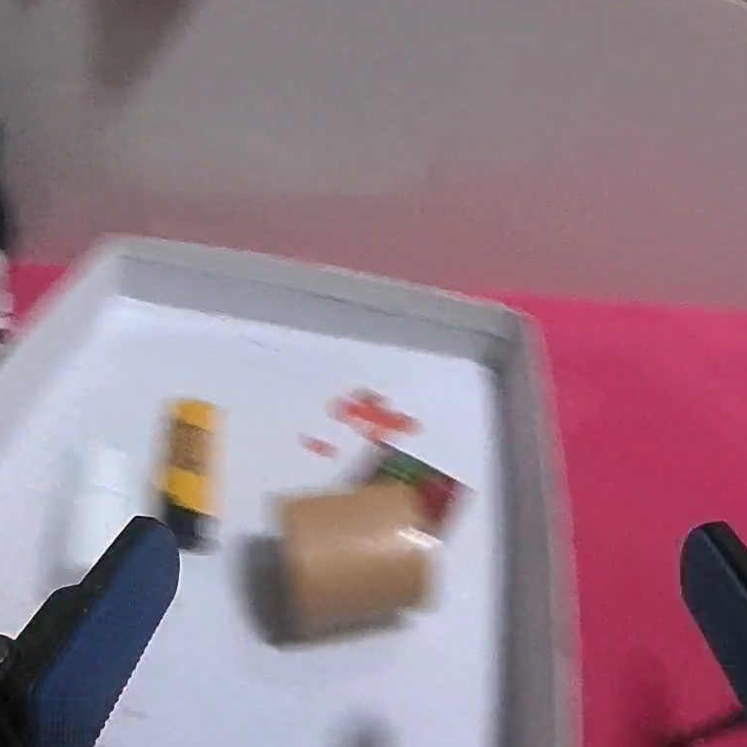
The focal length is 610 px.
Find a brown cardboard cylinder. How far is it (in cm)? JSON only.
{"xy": [356, 551], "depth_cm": 19.5}
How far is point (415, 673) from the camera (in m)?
0.208
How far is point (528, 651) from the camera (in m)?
0.204
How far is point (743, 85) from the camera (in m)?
0.356
